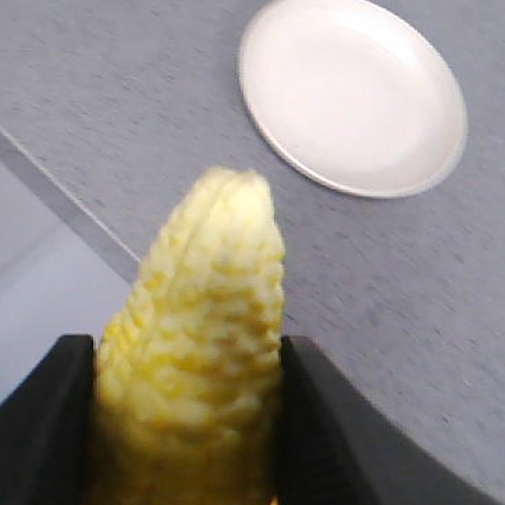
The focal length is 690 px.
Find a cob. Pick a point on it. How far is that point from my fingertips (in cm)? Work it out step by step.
Where the fingertips would meet: at (188, 386), depth ~ 12.0 cm
Cob: at (180, 490), depth ~ 10.3 cm
Forward = object depth - fingertip depth = 10.3 - 12.0 = -1.7 cm
Right of the fingertips ~ -0.1 cm
Down from the fingertips ~ 1.1 cm
Straight-line distance = sqrt(forward**2 + right**2 + down**2) = sqrt((-1.7)**2 + (-0.1)**2 + 1.1**2) = 2.0 cm
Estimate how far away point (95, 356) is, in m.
0.11
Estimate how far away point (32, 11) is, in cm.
52.8
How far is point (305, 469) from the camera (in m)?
0.10
